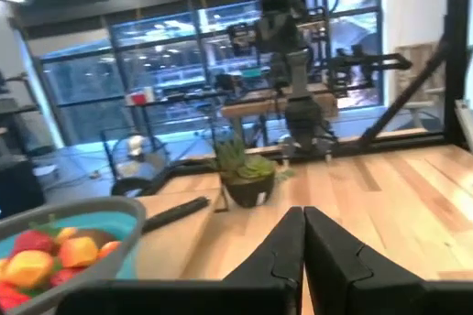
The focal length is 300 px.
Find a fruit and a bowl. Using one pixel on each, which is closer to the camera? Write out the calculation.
Fruit: at (27, 269), depth ≈ 24.1 cm
Bowl: at (114, 214), depth ≈ 33.8 cm
Comparison: 24.1 < 33.8
Closer: fruit
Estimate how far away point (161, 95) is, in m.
4.178
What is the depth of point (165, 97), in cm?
419.5
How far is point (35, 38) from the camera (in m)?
4.292
